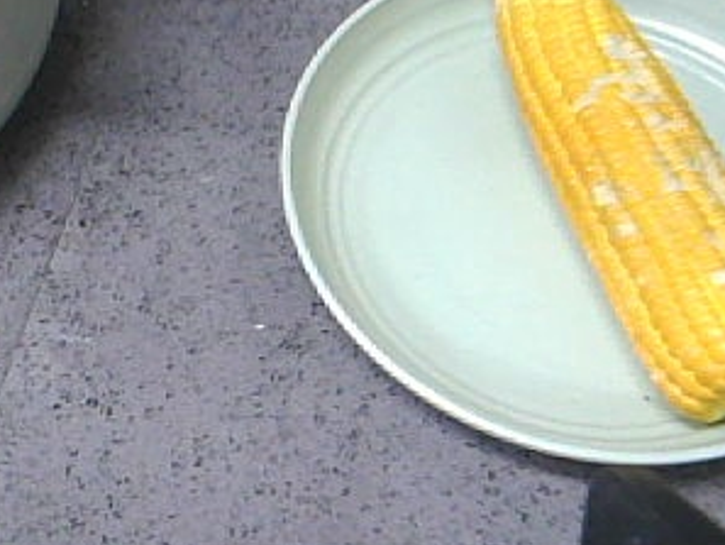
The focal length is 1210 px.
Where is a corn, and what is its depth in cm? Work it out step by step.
Location: (709, 299)
Opposite edges: (566, 209), (704, 135)
Apparent size = √((704 - 566)² + (209 - 135)²) = 157 px
Physical size ≈ 4.4 cm
Distance from the camera = focal length × physical size / apparent size = 1210 × 4.4 / 157 = 33.9 cm
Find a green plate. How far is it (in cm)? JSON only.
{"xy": [428, 226], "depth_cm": 39.1}
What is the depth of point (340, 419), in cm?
36.3
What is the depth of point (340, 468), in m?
0.35
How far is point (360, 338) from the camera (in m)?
0.35
